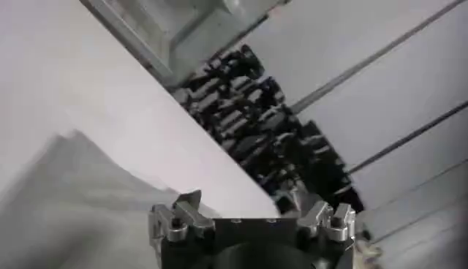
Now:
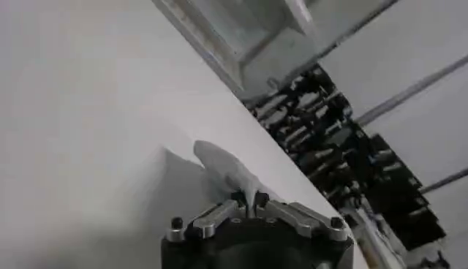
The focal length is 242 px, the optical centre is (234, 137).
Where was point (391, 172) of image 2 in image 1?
[321, 155]
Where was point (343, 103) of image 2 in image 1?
[274, 87]
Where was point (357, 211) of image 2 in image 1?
[292, 192]
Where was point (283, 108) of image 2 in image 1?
[215, 91]
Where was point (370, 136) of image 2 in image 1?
[303, 122]
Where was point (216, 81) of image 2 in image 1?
[116, 47]
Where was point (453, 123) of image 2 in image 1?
[371, 110]
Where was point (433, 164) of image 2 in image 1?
[358, 147]
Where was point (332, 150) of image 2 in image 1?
[267, 134]
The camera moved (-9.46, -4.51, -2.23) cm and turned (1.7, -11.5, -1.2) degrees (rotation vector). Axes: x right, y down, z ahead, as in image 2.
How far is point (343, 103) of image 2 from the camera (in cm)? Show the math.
Match in image 1: (274, 87)
Lens distortion: small
Corrected for the turn = (274, 87) rotated by (-1.7, 11.5, 1.2) degrees = (327, 93)
Shift in x = 327 - 343 = -16 px
Pixels from centre = 327 - 234 = 93 px
Depth = (focal length * move right - pixels from centre * move ahead) / shift = (242 * (-9.46) - 93 * (-2.23)) / (-16) = (-2289.32 - (-207.39)) / (-16) = -2081.93 / (-16) = 130.1 cm
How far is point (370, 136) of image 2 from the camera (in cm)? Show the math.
Match in image 1: (303, 122)
Lens distortion: small
Corrected for the turn = (303, 122) rotated by (-1.7, 11.5, 1.2) degrees = (360, 130)
Shift in x = 360 - 370 = -10 px
Pixels from centre = 360 - 234 = 126 px
Depth = (focal length * move right - pixels from centre * move ahead) / shift = (242 * (-9.46) - 126 * (-2.23)) / (-10) = (-2289.32 - (-280.98)) / (-10) = -2008.34 / (-10) = 200.8 cm
